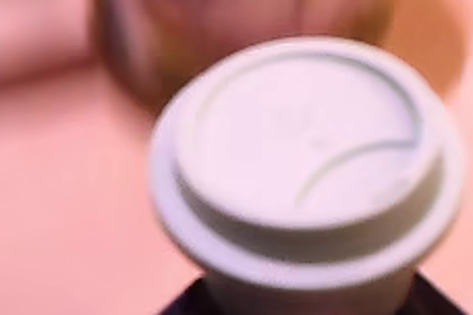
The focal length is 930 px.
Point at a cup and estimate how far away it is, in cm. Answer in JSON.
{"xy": [310, 160], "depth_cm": 10.2}
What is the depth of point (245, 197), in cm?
9.9
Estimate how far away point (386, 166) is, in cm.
10.1
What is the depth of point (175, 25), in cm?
17.8
